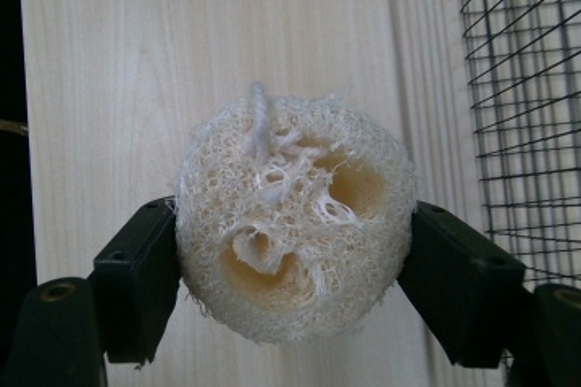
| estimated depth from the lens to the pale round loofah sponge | 2.8 inches |
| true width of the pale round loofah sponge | 2.0 inches |
